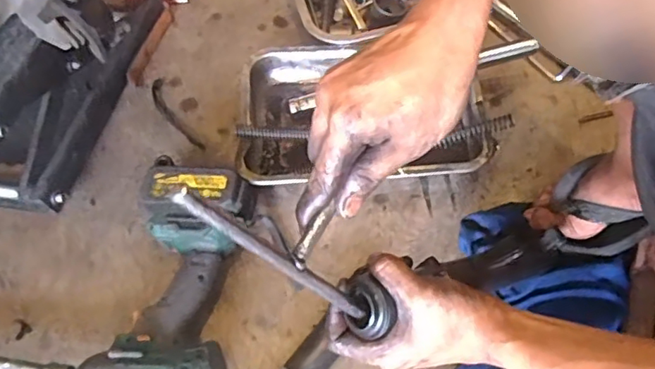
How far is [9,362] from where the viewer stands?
62.7 centimetres

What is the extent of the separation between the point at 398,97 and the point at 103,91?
2.052 feet

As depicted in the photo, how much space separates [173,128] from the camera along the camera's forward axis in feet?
2.602

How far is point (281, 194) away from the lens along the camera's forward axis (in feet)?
2.345

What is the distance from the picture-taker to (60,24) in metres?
0.597

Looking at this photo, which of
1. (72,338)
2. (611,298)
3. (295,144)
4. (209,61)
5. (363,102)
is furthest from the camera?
(209,61)

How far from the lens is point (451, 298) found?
0.385 m

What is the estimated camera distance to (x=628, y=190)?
528 mm

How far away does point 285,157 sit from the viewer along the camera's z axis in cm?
73.8

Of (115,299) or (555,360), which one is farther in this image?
(115,299)

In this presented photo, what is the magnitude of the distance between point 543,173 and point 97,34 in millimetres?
553

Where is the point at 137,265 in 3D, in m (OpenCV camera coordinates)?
(-0.220, 0.094, 0.701)

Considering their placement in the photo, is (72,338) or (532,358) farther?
(72,338)

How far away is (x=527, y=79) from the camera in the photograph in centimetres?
77.5

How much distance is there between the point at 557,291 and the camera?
58.9 cm

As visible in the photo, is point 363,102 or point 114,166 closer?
point 363,102

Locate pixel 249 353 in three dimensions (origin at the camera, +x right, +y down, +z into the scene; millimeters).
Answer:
(-81, 181, 630)

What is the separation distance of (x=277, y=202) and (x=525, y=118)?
35.7cm

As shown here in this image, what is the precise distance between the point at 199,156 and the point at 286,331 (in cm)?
26.1

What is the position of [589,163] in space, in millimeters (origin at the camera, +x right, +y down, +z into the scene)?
(294, -23, 597)

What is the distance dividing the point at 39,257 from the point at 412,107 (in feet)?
1.977

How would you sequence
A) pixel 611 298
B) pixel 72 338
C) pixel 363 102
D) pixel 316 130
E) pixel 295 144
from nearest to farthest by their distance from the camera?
pixel 363 102
pixel 316 130
pixel 611 298
pixel 72 338
pixel 295 144

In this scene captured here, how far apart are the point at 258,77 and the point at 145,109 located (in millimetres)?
166
